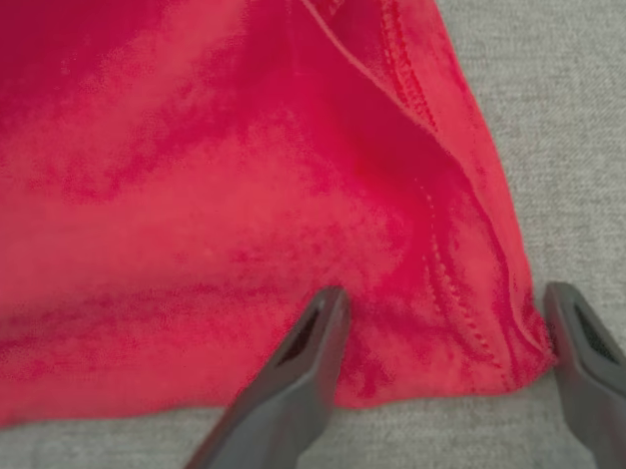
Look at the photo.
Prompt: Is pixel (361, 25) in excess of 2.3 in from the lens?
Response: yes

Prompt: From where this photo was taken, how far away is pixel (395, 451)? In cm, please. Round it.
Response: It's about 9 cm away.

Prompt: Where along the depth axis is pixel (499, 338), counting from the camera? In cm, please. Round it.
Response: 9 cm from the camera.

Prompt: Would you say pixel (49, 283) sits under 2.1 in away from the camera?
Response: no

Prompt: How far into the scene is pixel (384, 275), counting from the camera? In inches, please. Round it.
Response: It's about 4 in away.

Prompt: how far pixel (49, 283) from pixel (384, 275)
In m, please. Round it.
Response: The distance is about 0.07 m.

